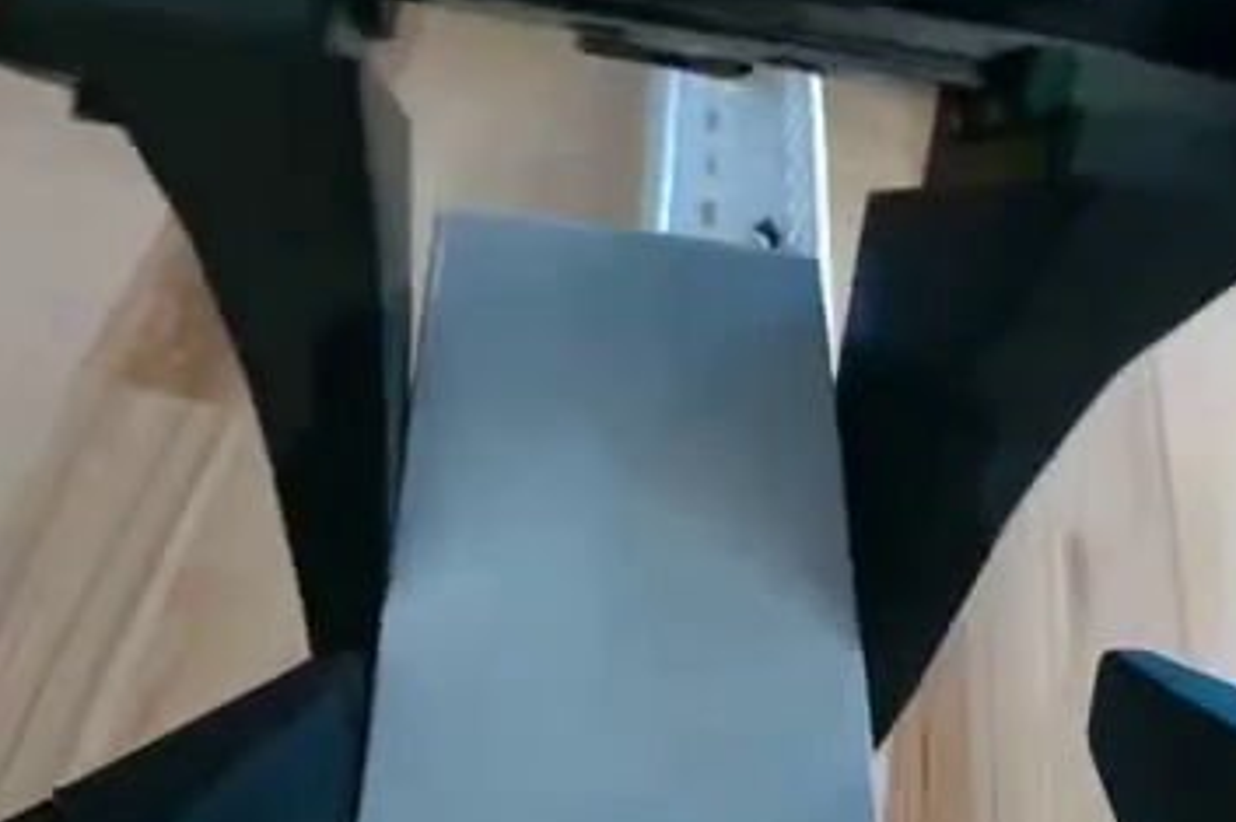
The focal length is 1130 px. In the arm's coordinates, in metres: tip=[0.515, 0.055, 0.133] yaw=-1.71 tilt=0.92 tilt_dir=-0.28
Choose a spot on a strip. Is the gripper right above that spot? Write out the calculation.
Strip: pixel (618, 526)
Going straight down, the gripper lands at: (777, 708)
Offset right in the image ~ -0.016 m
Offset up in the image ~ 0.016 m
Image right, in the arm's axes = (cos(yaw), sin(yaw)) = (cos(-1.71), sin(-1.71)) = (-0.139, -0.990)
Image up, in the arm's axes = (-sin(yaw), cos(yaw)) = (0.990, -0.139)
Move = offset right * image right + offset up * image up = -0.016 * (-0.139, -0.990) + 0.016 * (0.990, -0.139) = (0.018, 0.014) m
Goal = tip + move = (0.515, 0.055) + (0.018, 0.014) = (0.533, 0.069) m
Distance to move = sqrt(0.018**2 + 0.014**2) = 0.023 m
Lined up (within 0.02 m)? 0.023 >= 0.02, so no
